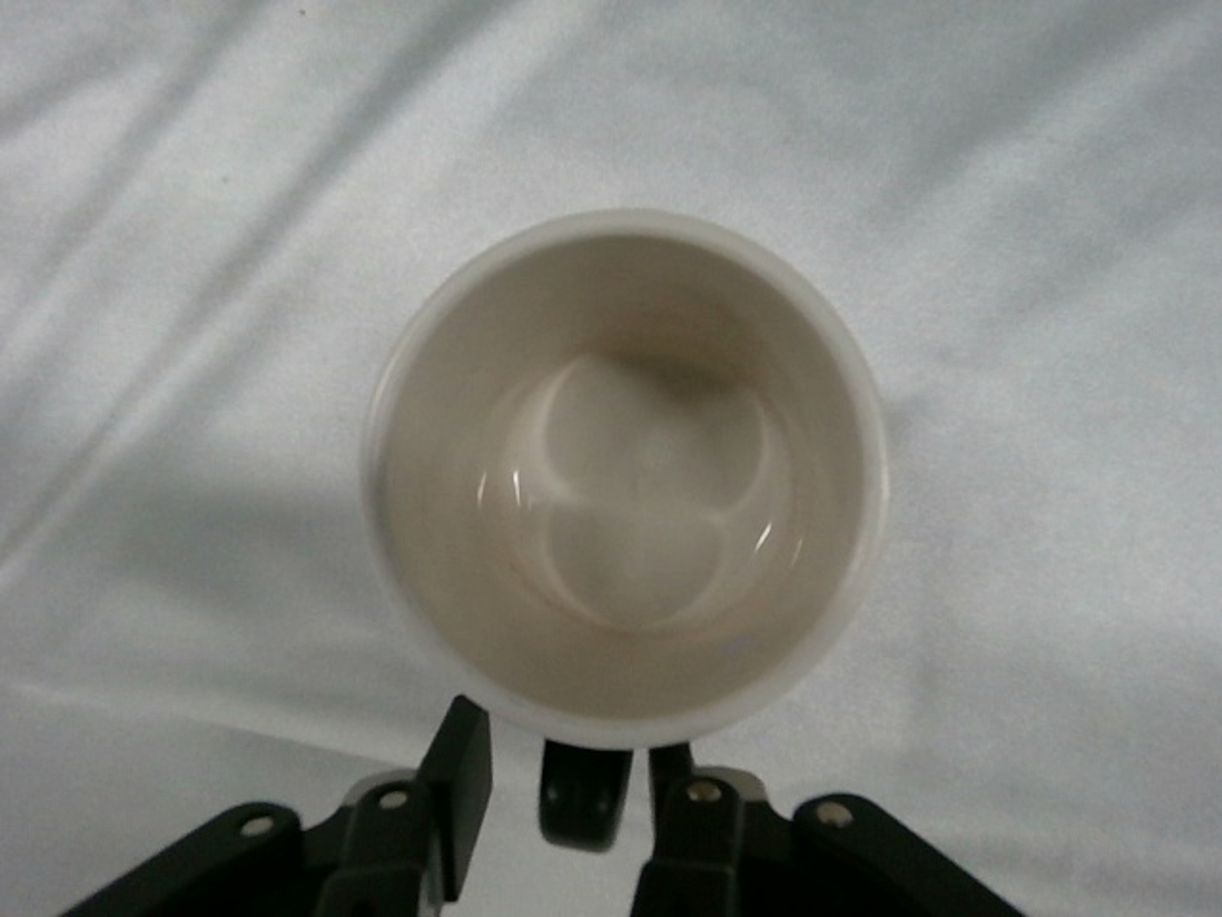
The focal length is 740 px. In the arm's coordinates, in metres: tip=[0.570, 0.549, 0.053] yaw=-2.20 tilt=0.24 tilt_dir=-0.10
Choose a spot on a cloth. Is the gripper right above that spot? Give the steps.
Cloth: pixel (243, 182)
Where the gripper would land: (567, 730)
Gap right in the picture ≈ -0.114 m
Gap up in the picture ≈ 0.158 m
Picture right, in the arm's axes = (cos(yaw), sin(yaw)) = (cos(-2.20), sin(-2.20)) = (-0.589, -0.808)
Picture up, in the arm's axes = (-sin(yaw), cos(yaw)) = (0.808, -0.589)
Move = gap right * picture right + gap up * picture up = -0.114 * (-0.589, -0.808) + 0.158 * (0.808, -0.589) = (0.195, -0.001) m
New position = tip + move = (0.570, 0.549) + (0.195, -0.001) = (0.765, 0.548) m
Length of the move = sqrt(0.195^2 + (-0.001)^2) = 0.195 m
Lined up (within 0.02 m)? 0.195 >= 0.02, so no
